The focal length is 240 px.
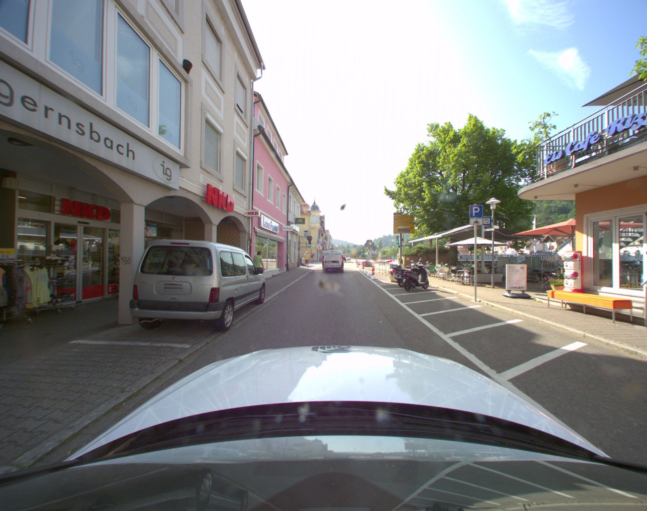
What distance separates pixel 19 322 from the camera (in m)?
5.06

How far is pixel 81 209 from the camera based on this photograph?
6.81m

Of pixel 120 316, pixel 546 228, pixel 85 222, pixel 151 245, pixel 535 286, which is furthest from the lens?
pixel 535 286

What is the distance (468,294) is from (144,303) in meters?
9.66

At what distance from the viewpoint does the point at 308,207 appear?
5422 centimetres

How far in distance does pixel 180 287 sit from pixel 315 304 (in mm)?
3910

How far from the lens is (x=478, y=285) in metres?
12.3

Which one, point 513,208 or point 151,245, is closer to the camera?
point 151,245

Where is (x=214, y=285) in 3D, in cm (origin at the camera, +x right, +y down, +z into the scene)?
(-211, 57, 451)

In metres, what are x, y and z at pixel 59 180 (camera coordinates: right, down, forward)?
(-6.76, -1.82, 6.09)

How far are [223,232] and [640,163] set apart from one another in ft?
44.0

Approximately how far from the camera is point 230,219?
455 inches

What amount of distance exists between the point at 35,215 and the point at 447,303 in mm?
11225

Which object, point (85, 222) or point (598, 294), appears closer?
point (598, 294)

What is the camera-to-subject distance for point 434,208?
19.0m

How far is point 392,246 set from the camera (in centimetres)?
5243

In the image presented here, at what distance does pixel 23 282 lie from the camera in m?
4.85

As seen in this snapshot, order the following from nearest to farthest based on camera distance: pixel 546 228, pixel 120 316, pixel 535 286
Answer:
pixel 120 316
pixel 546 228
pixel 535 286

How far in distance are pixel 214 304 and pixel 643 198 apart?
10015 mm

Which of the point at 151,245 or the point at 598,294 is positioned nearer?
the point at 151,245

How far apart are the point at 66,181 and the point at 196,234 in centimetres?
548

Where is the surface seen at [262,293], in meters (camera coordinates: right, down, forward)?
(-2.09, 1.25, 7.77)

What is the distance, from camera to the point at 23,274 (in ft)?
15.9
